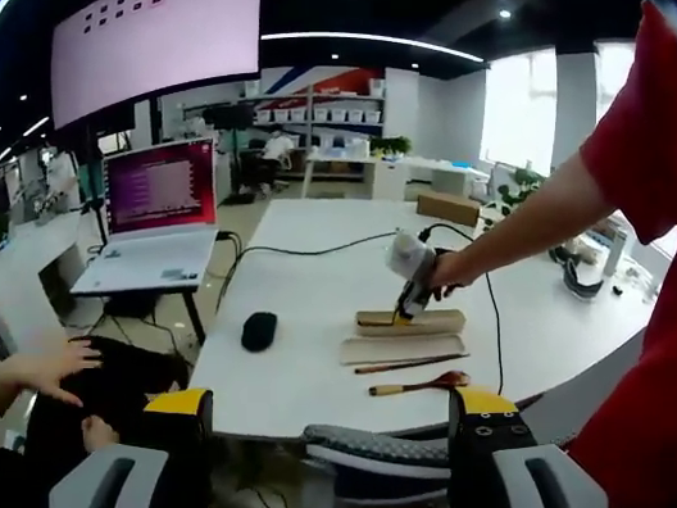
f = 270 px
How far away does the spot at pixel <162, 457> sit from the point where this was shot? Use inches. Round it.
2 inches.
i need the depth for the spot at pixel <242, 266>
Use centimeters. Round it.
74 centimeters.
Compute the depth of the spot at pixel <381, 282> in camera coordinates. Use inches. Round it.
27 inches.
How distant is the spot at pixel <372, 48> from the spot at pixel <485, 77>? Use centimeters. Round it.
218 centimeters.
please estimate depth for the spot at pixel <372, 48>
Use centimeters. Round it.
412 centimeters.
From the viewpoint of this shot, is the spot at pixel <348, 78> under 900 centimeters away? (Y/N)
Y.
